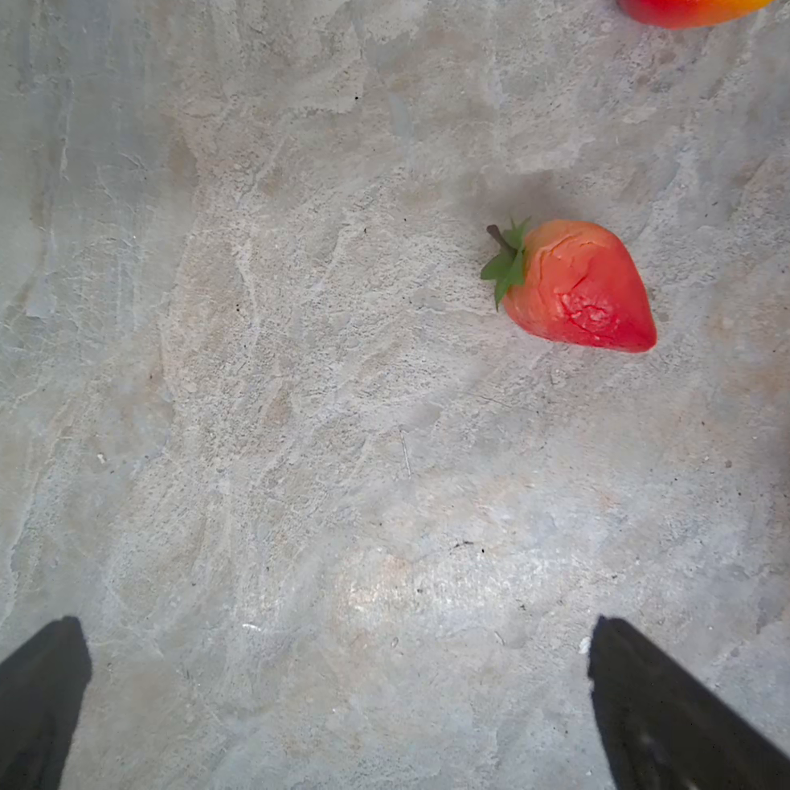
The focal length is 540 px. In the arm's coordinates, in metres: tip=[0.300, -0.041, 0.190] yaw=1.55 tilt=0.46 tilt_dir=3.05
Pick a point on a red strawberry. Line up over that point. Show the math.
Red strawberry: at (578, 284)
Spot straight below the gripper: (329, 427)
Offset right in the image ≈ 0.104 m
Offset up in the image ≈ 0.064 m
Image right, in the arm's axes = (cos(yaw), sin(yaw)) = (cos(1.55), sin(1.55)) = (0.021, 1.000)
Image up, in the arm's axes = (-sin(yaw), cos(yaw)) = (-1.000, 0.021)
Move = offset right × image right + offset up × image up = 0.104 × (0.021, 1.000) + 0.064 × (-1.000, 0.021) = (-0.062, 0.105) m
Target = tip + move = (0.300, -0.041) + (-0.062, 0.105) = (0.238, 0.064) m
Length of the move = √((-0.062)² + 0.105²) = 0.122 m
Lined up before the move (within 0.02 m)? 0.122 ≥ 0.02, so no
